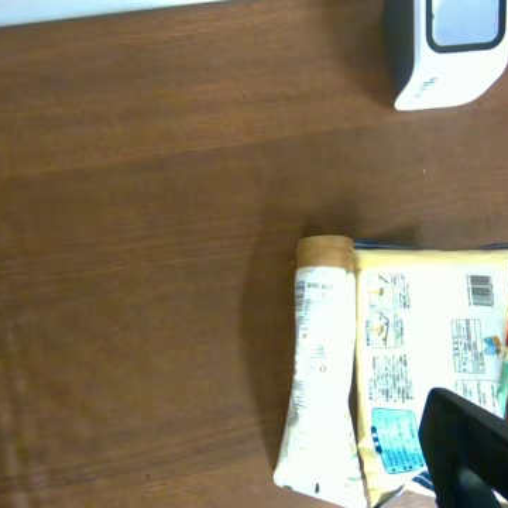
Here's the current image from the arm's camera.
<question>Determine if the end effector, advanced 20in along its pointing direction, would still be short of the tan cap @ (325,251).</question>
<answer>no</answer>
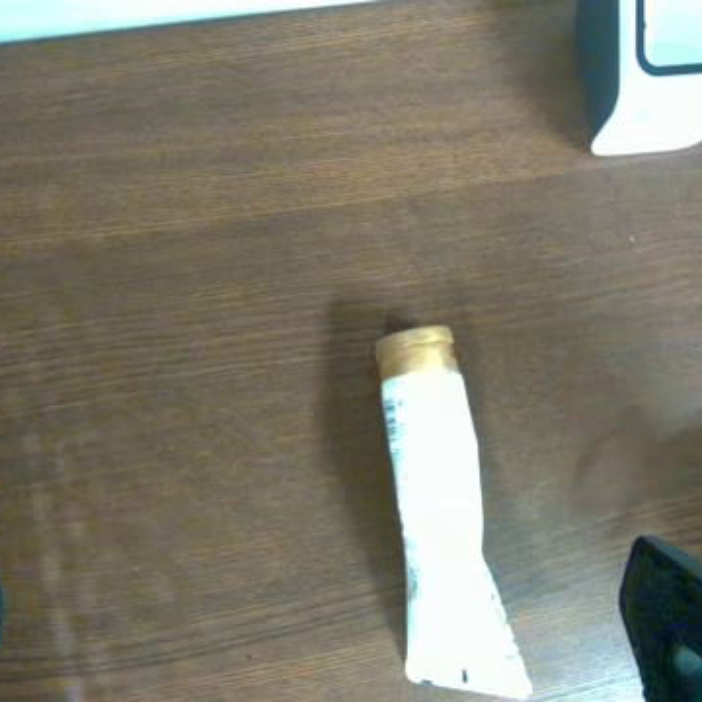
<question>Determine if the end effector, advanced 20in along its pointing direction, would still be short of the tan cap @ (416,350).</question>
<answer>no</answer>
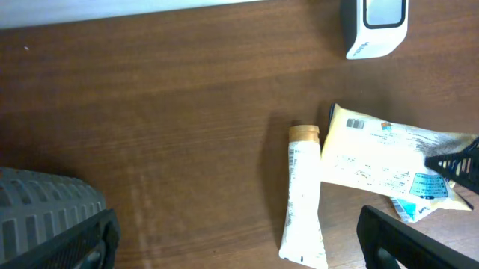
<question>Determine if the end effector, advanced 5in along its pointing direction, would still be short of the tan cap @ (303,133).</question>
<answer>yes</answer>
